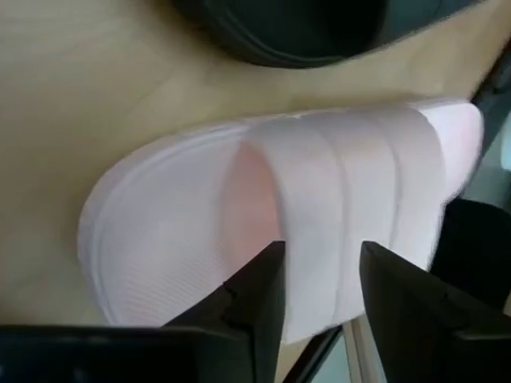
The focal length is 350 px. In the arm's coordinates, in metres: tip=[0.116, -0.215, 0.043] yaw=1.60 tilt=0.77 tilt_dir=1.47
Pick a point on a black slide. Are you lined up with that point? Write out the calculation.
Black slide: at (283, 33)
Going straight down, the gripper lands at: (262, 227)
Offset right in the image ~ 0.020 m
Offset up in the image ~ 0.064 m
Image right, in the arm's axes = (cos(yaw), sin(yaw)) = (cos(1.60), sin(1.60)) = (-0.029, 1.000)
Image up, in the arm's axes = (-sin(yaw), cos(yaw)) = (-1.000, -0.029)
Move = offset right * image right + offset up * image up = 0.020 * (-0.029, 1.000) + 0.064 * (-1.000, -0.029) = (-0.065, 0.018) m
Goal = tip + move = (0.116, -0.215) + (-0.065, 0.018) = (0.051, -0.197) m
Length of the move = sqrt((-0.065)**2 + 0.018**2) = 0.067 m
Lined up (within 0.02 m)? 0.067 >= 0.02, so no
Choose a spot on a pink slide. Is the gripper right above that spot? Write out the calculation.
Pink slide: at (326, 180)
Going straight down, the gripper lands at: (262, 227)
Offset right in the image ~ 0.020 m
Offset up in the image ~ 0.016 m
Image right, in the arm's axes = (cos(yaw), sin(yaw)) = (cos(1.60), sin(1.60)) = (-0.029, 1.000)
Image up, in the arm's axes = (-sin(yaw), cos(yaw)) = (-1.000, -0.029)
Move = offset right * image right + offset up * image up = 0.020 * (-0.029, 1.000) + 0.016 * (-1.000, -0.029) = (-0.017, 0.020) m
Goal = tip + move = (0.116, -0.215) + (-0.017, 0.020) = (0.099, -0.195) m
Length of the move = sqrt((-0.017)**2 + 0.020**2) = 0.026 m
Lined up (within 0.02 m)? 0.026 >= 0.02, so no
